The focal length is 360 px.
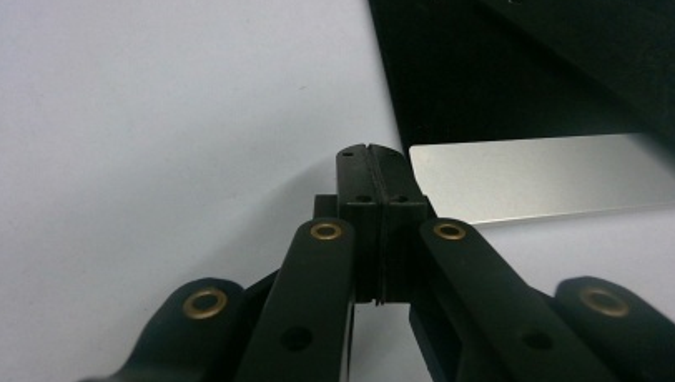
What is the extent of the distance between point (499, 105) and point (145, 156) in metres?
0.13

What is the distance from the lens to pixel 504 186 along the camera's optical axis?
12.6 centimetres

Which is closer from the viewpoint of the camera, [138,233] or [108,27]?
[138,233]

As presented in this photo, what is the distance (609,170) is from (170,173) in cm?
15.7

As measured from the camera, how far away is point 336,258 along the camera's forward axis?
0.208 feet

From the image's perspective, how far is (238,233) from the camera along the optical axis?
10.7 cm

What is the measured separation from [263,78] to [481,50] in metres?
0.09

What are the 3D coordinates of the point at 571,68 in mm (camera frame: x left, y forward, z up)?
(-100, 152, 52)

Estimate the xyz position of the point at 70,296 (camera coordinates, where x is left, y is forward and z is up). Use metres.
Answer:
(0.070, 0.094, -0.028)

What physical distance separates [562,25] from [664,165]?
0.07 metres

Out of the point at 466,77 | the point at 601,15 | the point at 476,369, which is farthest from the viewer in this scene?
the point at 601,15

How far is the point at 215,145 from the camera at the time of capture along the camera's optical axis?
0.12m

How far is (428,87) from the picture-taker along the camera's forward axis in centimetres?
13.7

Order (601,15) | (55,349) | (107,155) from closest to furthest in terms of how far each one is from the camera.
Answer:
1. (55,349)
2. (107,155)
3. (601,15)

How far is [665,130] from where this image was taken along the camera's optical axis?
0.466 ft

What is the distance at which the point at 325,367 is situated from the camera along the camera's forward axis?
43mm

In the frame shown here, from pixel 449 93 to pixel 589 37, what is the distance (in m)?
0.08

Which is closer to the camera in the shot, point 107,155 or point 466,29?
point 107,155

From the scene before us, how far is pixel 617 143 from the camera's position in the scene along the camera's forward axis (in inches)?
5.57

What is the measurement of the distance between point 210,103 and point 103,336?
2.95 inches

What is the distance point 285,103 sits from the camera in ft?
0.41

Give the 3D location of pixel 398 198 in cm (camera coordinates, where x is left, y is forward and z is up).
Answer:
(-1.3, 7.7, -0.2)

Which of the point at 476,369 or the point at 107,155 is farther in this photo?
the point at 107,155
